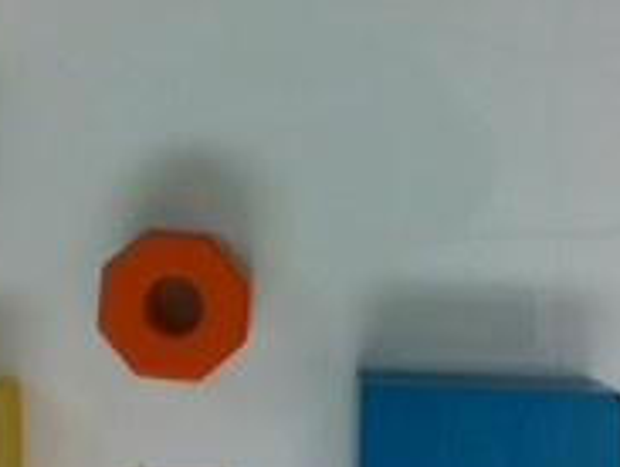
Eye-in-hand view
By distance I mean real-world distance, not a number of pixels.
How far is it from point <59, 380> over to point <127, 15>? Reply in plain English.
They're about 10.9 cm apart.
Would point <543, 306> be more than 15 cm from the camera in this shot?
yes
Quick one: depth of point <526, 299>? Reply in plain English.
About 30.4 cm.
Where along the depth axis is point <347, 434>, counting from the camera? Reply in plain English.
That's 30.3 cm.
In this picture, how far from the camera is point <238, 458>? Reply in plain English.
Point <238, 458> sits about 30.2 cm away.
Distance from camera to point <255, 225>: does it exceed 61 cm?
no
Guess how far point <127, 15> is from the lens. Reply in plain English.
Approximately 30.4 cm.
